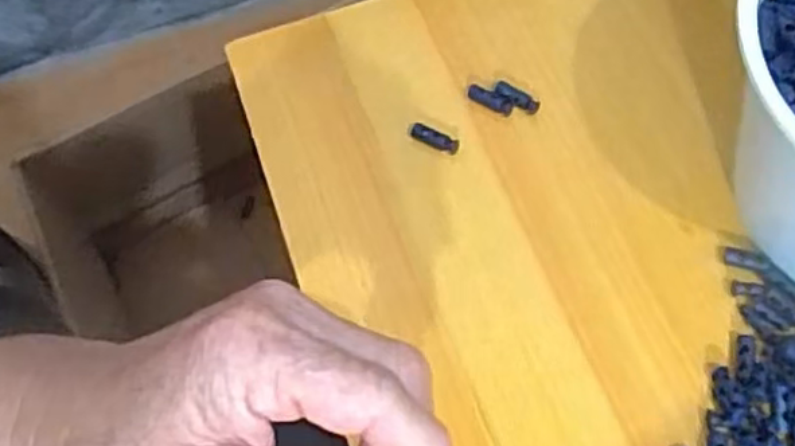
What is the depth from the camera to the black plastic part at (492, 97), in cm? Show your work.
Opposite edges: (467, 88), (512, 110)
Real span parallel to the image plane ≈ 2.5 cm
Span in pixels = √((512 - 467)² + (110 - 88)²) = 50 px
Focal length ≈ 850 px
Depth = focal length × real span / span in pixels = 850 × 2.5 / 50 = 42.5 cm
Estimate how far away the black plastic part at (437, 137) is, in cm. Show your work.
Opposite edges: (409, 128), (458, 150)
Real span parallel to the image plane ≈ 2.5 cm
Span in pixels = √((458 - 409)² + (150 - 128)²) = 54 px
Depth = focal length × real span / span in pixels = 850 × 2.5 / 54 = 39.4 cm
